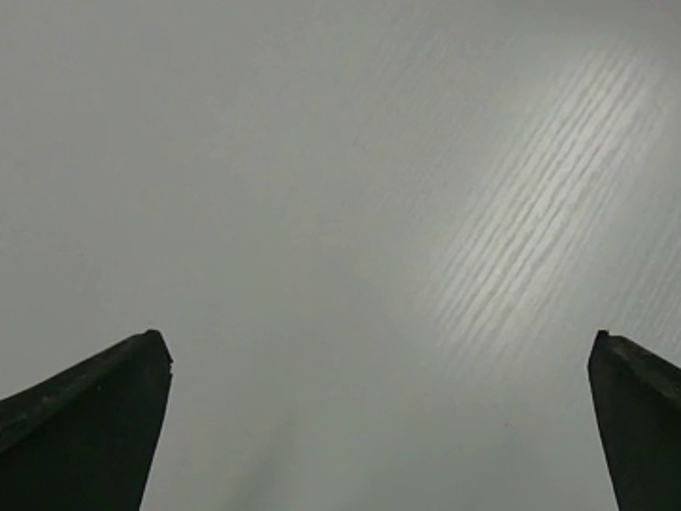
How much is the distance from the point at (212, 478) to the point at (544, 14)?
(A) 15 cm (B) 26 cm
(B) 26 cm
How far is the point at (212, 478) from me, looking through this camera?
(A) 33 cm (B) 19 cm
(A) 33 cm
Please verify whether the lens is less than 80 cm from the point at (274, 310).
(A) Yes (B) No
(A) Yes
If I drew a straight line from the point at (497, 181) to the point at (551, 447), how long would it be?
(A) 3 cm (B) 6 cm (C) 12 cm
(C) 12 cm
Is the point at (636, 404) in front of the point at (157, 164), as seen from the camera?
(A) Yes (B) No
(A) Yes
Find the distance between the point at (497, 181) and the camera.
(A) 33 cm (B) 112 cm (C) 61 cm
(A) 33 cm
